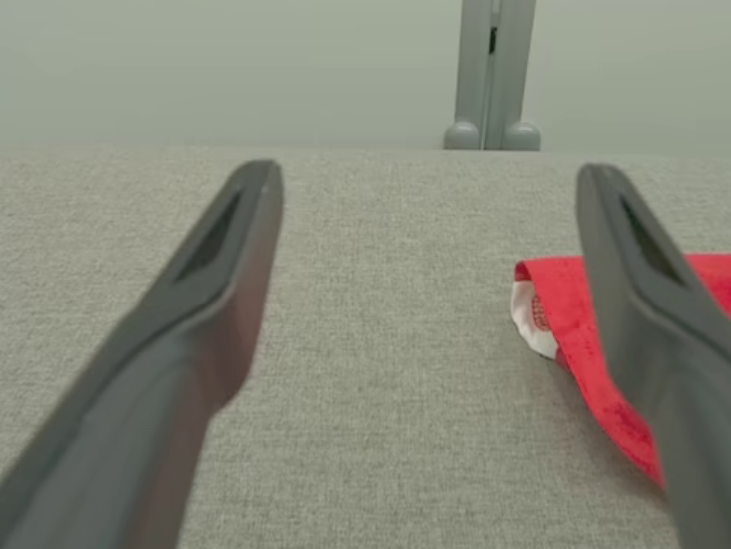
Prompt: Now find how far the surface at [450, 478] is from the surface at [337, 182].
Options: 4 in | 2 in | 1 in | 8 in
Response: 8 in

Prompt: The surface at [394, 406] or the surface at [115, 120], farther from camera?
Options: the surface at [115, 120] | the surface at [394, 406]
Response: the surface at [115, 120]

Prompt: Find the distance between the surface at [668, 272] and the camera.
Options: 3 in | 7 in
Response: 3 in

Prompt: Order the surface at [337, 182] and the surface at [74, 40] by distance to the camera: which is closest?
Options: the surface at [74, 40] | the surface at [337, 182]
Response: the surface at [337, 182]

Prompt: Judging from the image, how far is the surface at [668, 272] from the surface at [394, 406]?
Options: 16 in | 34 in | 8 in
Response: 8 in

Prompt: What is the distance between the camera and the surface at [450, 478]?
Options: 22 in | 5 in | 2 in | 10 in
Response: 10 in

Prompt: please estimate depth for the surface at [396, 242]
Options: 15 in | 29 in
Response: 15 in

